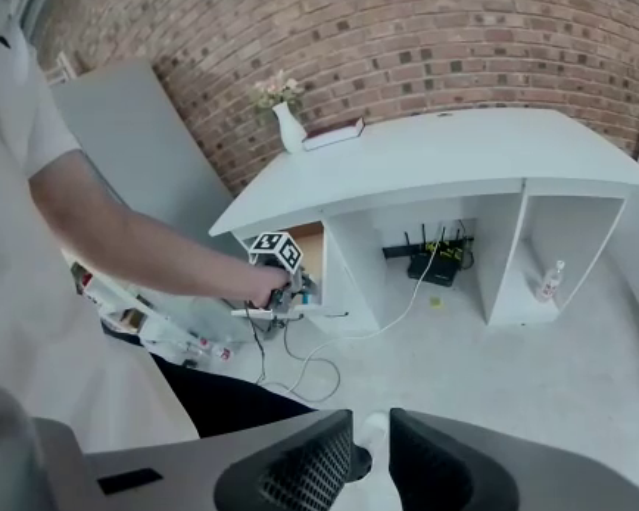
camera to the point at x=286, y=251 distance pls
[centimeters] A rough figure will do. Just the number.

48

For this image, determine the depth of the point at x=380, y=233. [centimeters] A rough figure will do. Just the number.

122

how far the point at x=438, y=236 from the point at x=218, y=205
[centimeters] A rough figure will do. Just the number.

121

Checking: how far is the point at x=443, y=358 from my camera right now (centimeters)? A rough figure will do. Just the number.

81

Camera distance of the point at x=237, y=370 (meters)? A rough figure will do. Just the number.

1.28

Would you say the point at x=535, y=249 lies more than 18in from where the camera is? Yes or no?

Yes

